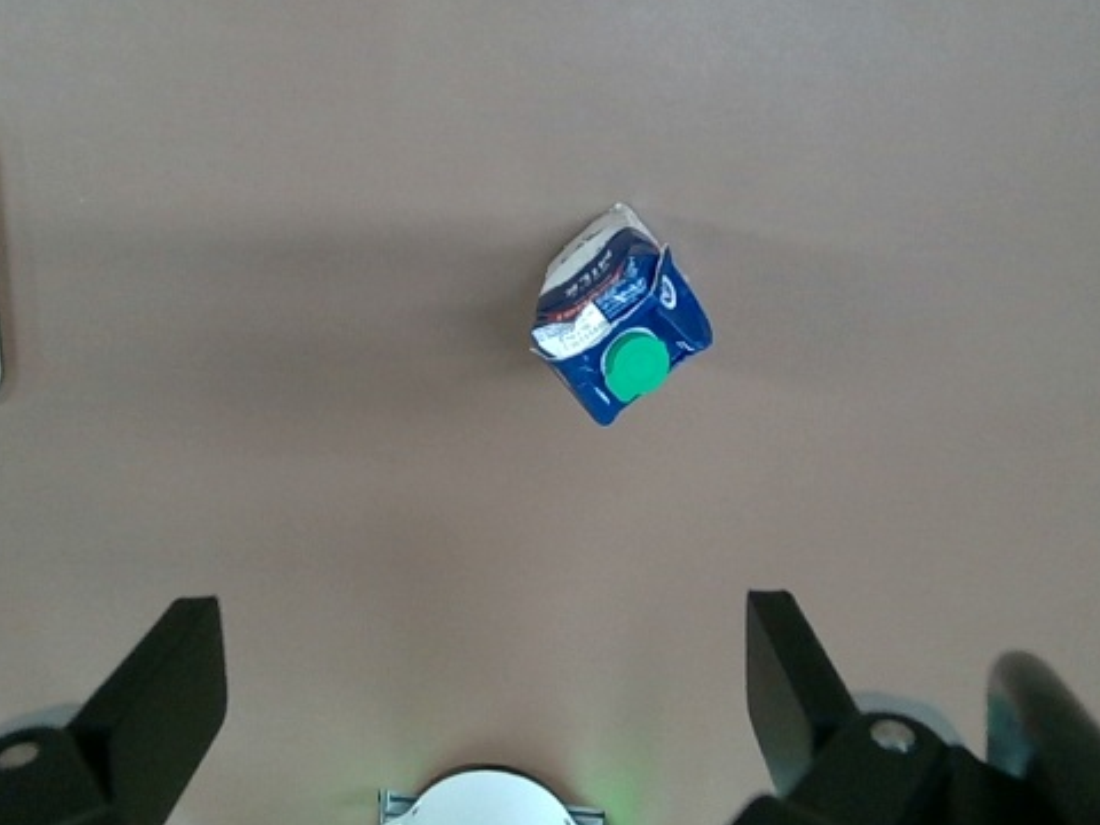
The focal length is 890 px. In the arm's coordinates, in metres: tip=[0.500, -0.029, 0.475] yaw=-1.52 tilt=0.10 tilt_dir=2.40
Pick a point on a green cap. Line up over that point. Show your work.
Green cap: at (638, 363)
Spot straight below the gripper: (565, 261)
Offset right in the image: about 0.041 m
Offset up in the image: about -0.030 m
Image right, in the arm's axes = (cos(yaw), sin(yaw)) = (cos(-1.52), sin(-1.52)) = (0.051, -0.999)
Image up, in the arm's axes = (-sin(yaw), cos(yaw)) = (0.999, 0.051)
Move = offset right * image right + offset up * image up = 0.041 * (0.051, -0.999) + (-0.030) * (0.999, 0.051) = (-0.028, -0.042) m
Goal = tip + move = (0.500, -0.029) + (-0.028, -0.042) = (0.472, -0.071) m
Length of the move = sqrt((-0.028)^2 + (-0.042)^2) = 0.050 m
Lined up already (within 0.02 m)? 0.050 >= 0.02, so no
